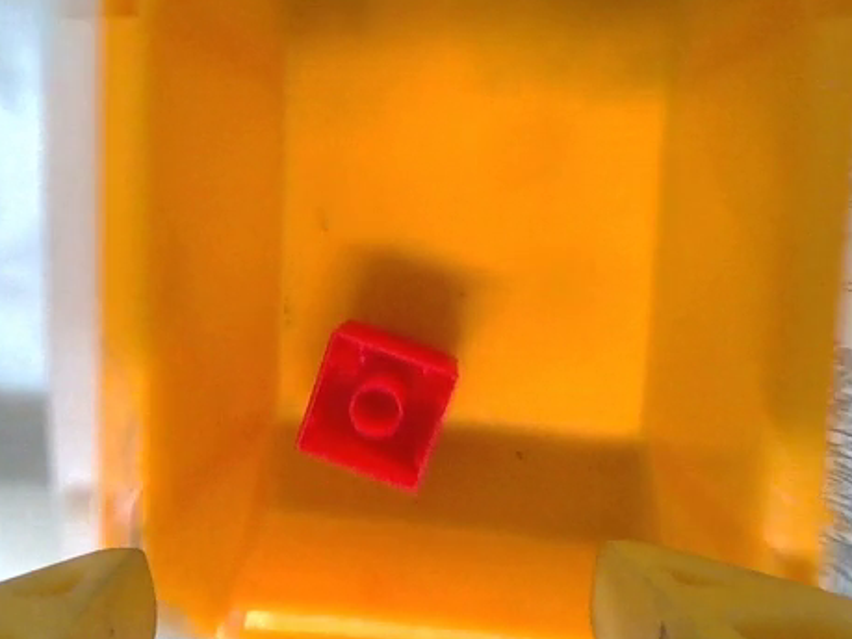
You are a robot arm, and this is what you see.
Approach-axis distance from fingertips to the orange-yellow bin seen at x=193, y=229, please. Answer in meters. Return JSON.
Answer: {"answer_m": 0.067}
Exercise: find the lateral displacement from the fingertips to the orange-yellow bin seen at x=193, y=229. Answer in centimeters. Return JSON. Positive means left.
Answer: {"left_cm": 3.4}
